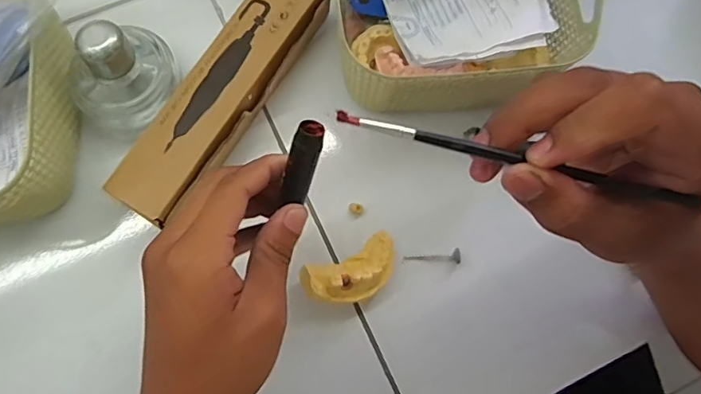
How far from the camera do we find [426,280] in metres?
0.38

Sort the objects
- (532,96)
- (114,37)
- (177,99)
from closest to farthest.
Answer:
1. (532,96)
2. (114,37)
3. (177,99)

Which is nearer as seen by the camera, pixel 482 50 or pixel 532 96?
pixel 532 96

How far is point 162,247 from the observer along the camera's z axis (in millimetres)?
239

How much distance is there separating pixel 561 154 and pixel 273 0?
252 millimetres

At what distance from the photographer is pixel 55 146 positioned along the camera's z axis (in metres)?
0.32

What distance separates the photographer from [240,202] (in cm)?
24.7

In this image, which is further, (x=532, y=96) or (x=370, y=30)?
(x=370, y=30)

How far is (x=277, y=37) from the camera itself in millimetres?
357

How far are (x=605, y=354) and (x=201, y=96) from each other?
322 mm

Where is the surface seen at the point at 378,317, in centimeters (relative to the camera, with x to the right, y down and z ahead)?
(1.9, 8.5, 37.1)

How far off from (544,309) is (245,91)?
0.26 m

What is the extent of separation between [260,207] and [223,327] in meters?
0.09

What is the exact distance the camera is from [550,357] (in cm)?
36.5

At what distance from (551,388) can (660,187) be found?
0.20m

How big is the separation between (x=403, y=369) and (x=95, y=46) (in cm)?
29.4

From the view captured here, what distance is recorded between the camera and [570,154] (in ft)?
0.65

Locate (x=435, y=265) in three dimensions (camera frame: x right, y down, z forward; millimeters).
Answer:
(60, 48, 376)

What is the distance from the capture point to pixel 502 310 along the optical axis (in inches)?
14.67

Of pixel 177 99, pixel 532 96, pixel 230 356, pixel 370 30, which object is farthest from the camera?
pixel 370 30

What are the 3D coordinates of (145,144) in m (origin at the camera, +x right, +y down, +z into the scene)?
(-0.141, -0.036, 0.340)

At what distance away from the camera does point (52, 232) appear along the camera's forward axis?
0.38 m

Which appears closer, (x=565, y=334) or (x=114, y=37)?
(x=114, y=37)
